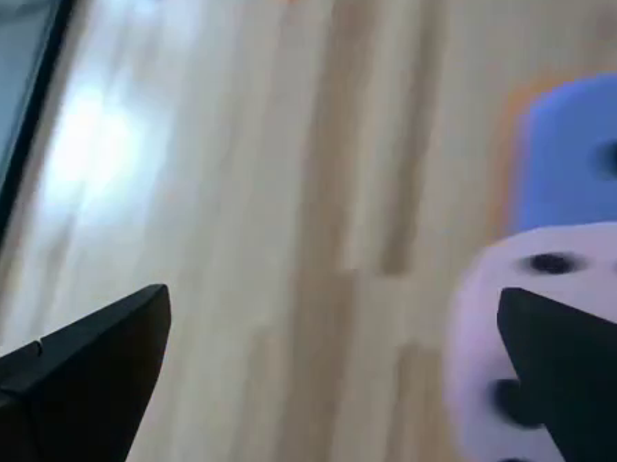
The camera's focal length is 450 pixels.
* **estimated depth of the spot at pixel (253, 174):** 358 mm
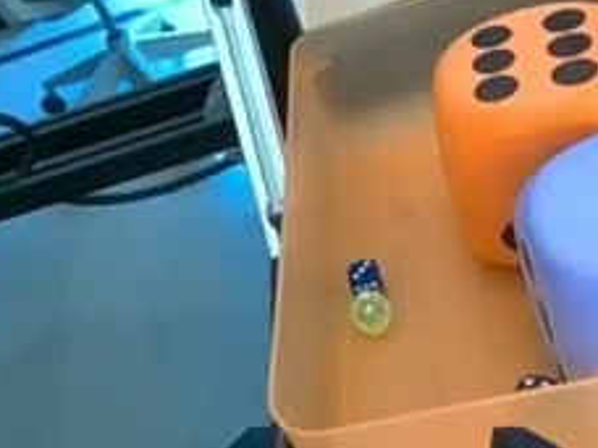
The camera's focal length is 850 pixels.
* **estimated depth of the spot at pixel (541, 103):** 310 mm
